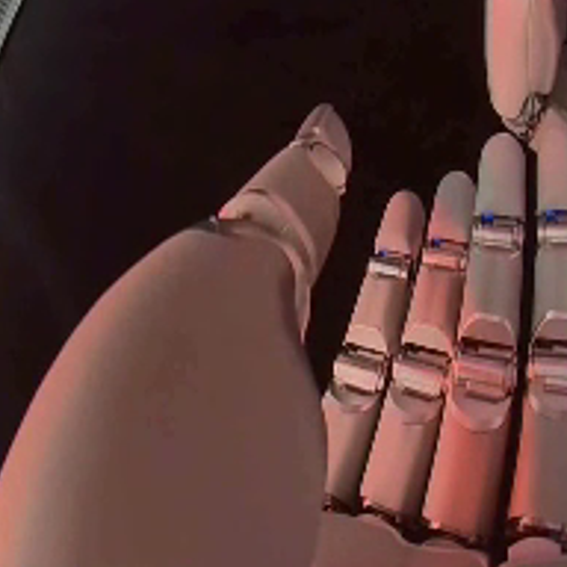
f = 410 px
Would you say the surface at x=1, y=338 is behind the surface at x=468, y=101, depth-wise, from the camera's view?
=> yes
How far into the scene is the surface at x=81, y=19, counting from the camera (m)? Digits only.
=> 0.830
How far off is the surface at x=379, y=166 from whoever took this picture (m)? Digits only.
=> 0.496
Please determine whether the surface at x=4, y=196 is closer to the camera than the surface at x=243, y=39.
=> no
